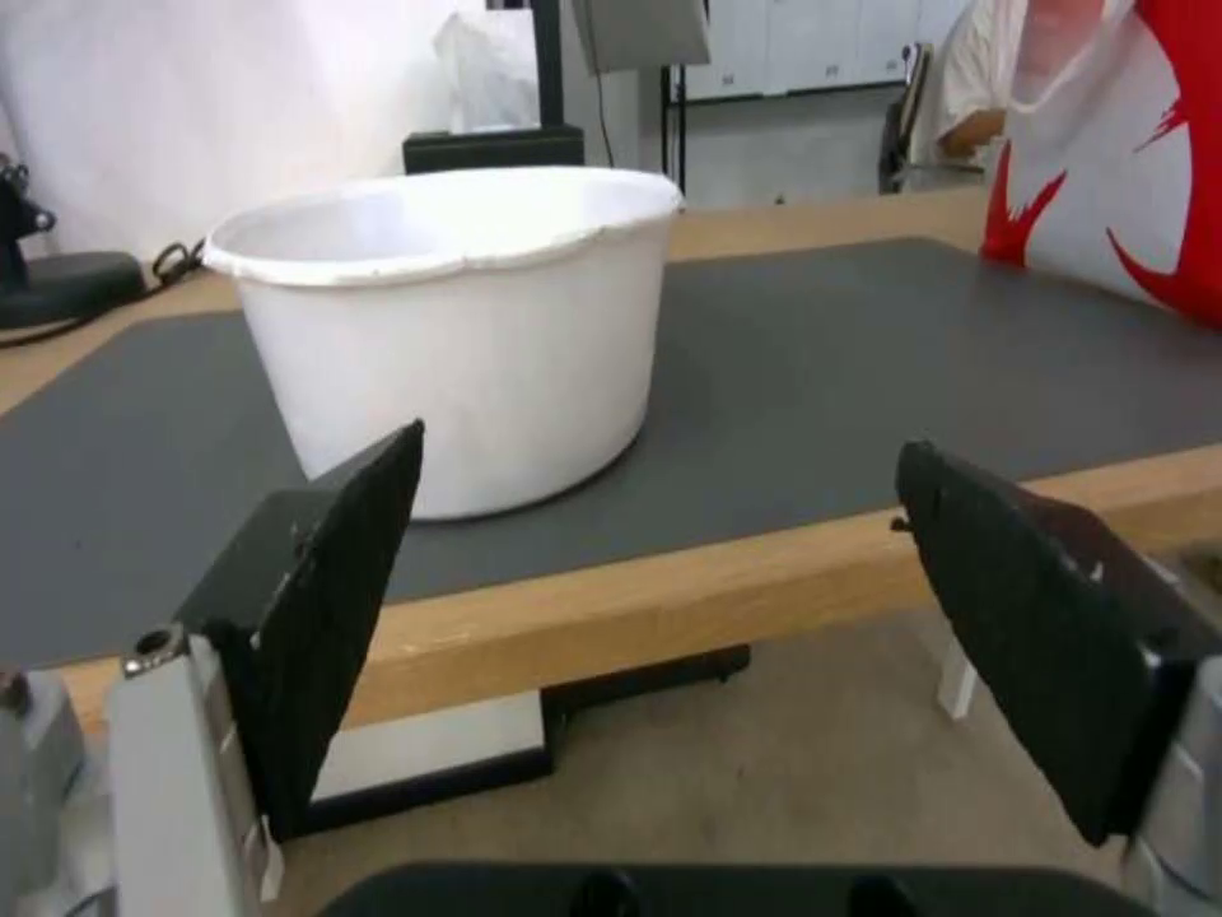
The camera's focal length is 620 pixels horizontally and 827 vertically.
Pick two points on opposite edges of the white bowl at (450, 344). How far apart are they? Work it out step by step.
Actual size ~ 17.7 cm
Edge pixels: (265, 366), (655, 321)
Size in pixels = sqrt((655 - 265)**2 + (366 - 321)**2) = 393 px
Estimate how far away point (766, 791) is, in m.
1.174
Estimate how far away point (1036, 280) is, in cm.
54.2
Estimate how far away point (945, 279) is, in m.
0.556
